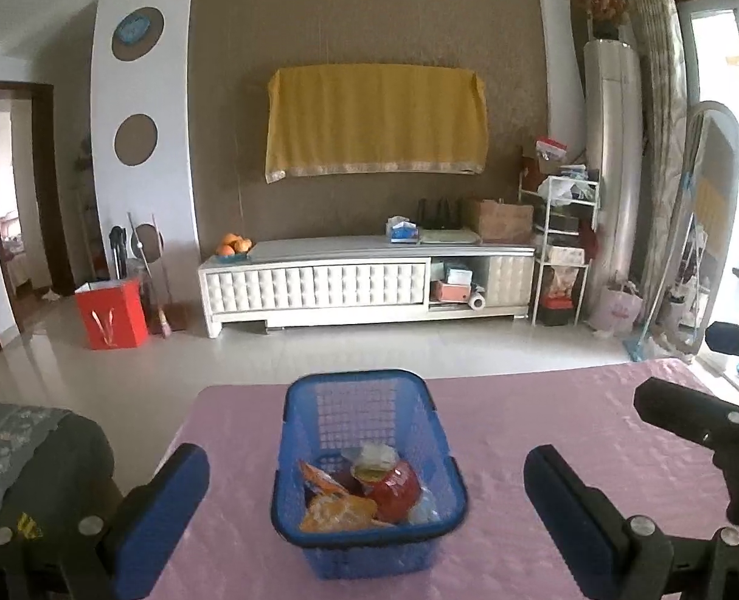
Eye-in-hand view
- Find a red bag. Give the pixel, then the depth in m.
- (110, 314), 1.60 m
- What distance separates the spot at pixel (144, 232) from the camera? Answer in a sentence.
- The estimated depth of the spot at pixel (144, 232) from the camera is 1.84 m.
- does the blue plastic basket sit further than 0.3 m away from the lens
Reply YES or NO.
- YES
- Could you estimate how far the shelf rack is from the camera? Answer in a sentence.
- The distance between the lens and the shelf rack is 1.72 m.
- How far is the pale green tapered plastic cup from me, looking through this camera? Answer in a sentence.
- I don't see any pale green tapered plastic cup in this image.
- Check whether the camera can see a white TV cabinet. Reply YES or NO.
- YES
- What's the camera's distance to the spot at pixel (187, 203)? Answer in a sentence.
- The spot at pixel (187, 203) sits 1.85 m from the camera.
